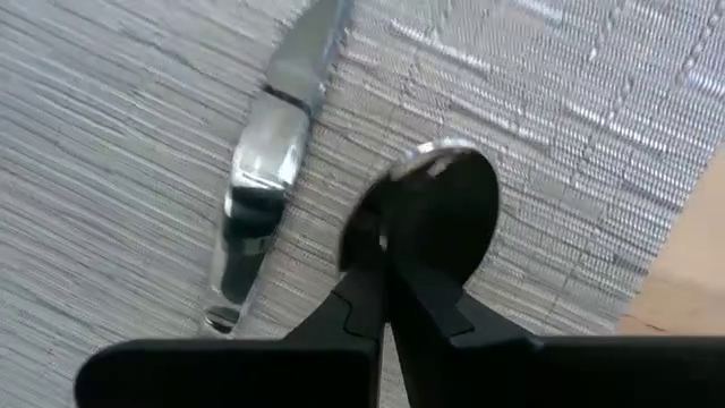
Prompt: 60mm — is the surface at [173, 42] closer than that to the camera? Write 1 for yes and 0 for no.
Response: 0

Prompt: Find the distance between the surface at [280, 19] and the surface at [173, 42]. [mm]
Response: I get 34mm.

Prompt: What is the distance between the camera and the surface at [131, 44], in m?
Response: Looks like 0.114m.

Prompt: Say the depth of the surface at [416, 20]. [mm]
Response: It's about 105mm away.

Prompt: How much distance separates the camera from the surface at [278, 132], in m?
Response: Maybe 0.113m.

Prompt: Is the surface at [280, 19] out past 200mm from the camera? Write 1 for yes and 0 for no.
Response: 0

